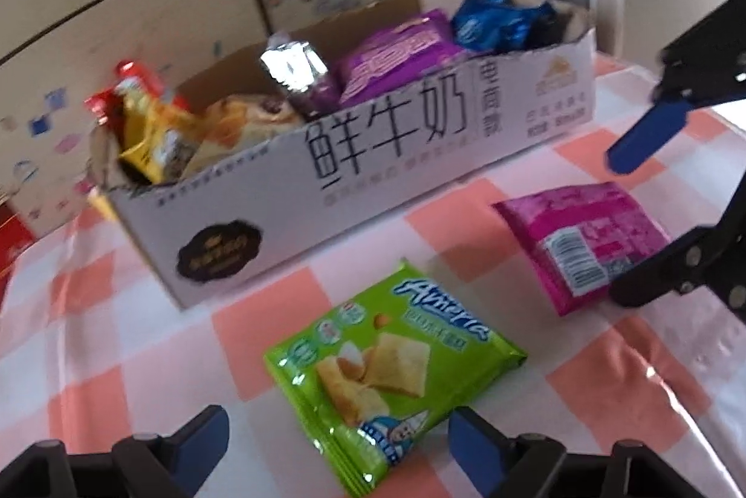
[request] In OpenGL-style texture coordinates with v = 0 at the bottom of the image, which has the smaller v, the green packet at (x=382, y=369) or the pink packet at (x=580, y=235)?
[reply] the green packet
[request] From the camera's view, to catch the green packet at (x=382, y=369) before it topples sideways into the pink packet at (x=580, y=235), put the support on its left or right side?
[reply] right
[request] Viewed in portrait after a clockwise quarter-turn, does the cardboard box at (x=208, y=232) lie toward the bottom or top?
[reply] top
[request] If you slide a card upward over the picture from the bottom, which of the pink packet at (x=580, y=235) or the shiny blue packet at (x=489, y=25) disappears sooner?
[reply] the pink packet
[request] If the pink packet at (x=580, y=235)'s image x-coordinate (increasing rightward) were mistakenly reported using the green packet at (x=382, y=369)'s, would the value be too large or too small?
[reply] too small
